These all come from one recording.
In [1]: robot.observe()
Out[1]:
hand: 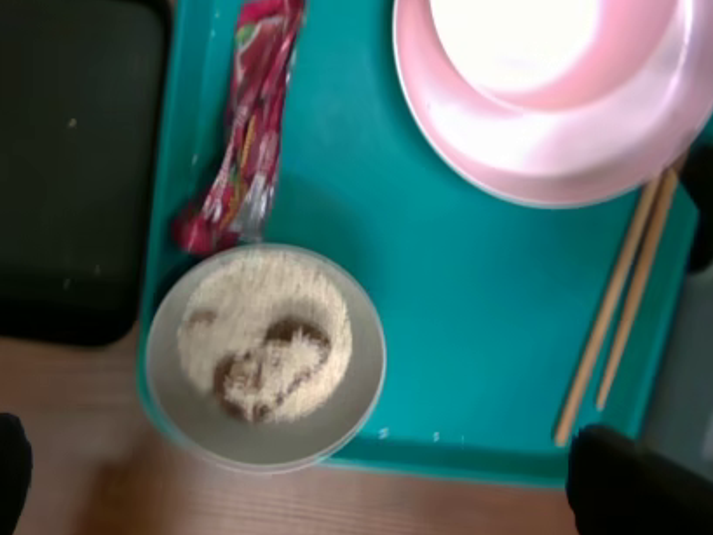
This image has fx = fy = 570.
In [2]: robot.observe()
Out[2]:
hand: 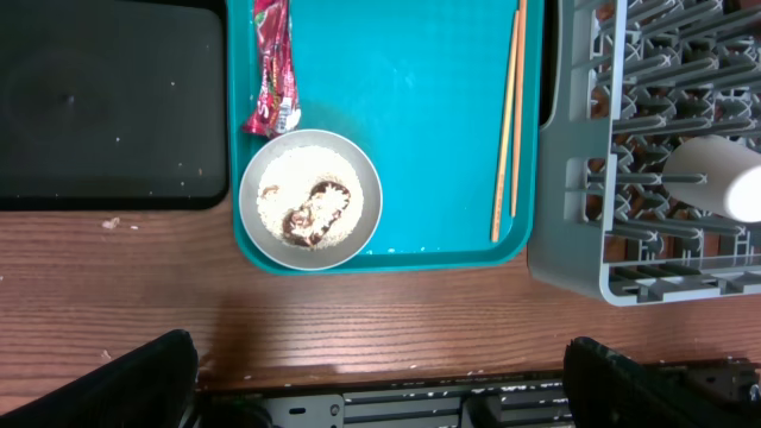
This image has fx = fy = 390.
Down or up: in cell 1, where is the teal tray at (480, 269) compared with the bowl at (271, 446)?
Up.
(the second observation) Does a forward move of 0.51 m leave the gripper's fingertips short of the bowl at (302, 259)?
No.
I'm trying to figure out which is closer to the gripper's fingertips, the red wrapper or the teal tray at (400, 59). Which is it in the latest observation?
The red wrapper.
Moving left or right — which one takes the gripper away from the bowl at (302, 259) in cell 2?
Right.
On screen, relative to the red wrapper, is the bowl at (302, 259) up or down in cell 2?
Down.
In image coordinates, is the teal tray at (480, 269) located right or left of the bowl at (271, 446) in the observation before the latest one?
Right.
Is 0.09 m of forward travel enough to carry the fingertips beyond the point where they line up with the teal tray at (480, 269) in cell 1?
No.
